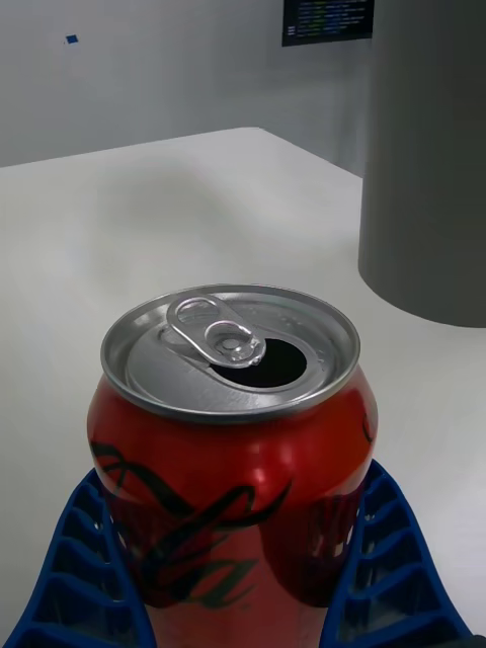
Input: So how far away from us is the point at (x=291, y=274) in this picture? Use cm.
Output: It's roughly 37.9 cm from the lens.
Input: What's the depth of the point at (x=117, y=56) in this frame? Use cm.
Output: Looks like 120.0 cm.
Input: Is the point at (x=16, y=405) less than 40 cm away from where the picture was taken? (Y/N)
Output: Y
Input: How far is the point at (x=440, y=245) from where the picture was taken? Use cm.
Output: Roughly 27.8 cm.
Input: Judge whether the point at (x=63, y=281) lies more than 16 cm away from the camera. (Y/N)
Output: Y
